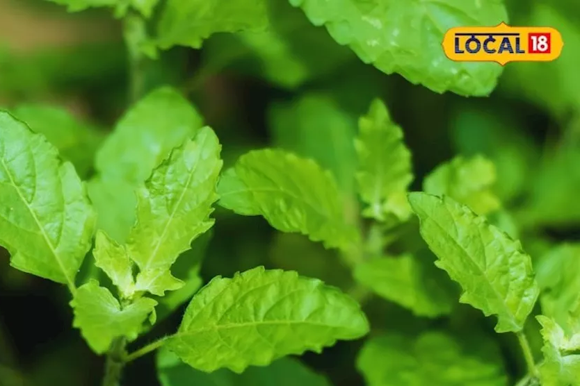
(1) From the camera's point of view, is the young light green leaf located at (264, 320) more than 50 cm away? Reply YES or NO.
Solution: NO
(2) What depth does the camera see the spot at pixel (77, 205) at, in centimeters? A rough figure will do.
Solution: I'd say 25 cm.
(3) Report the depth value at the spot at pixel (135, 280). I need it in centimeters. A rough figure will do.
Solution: Its depth is about 26 cm.
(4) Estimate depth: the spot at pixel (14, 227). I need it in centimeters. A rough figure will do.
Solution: 25 cm, roughly.
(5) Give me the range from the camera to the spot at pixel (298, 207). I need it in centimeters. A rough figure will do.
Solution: That's 26 cm.
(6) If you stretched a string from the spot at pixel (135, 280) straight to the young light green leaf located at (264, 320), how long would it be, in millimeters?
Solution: ~28 mm
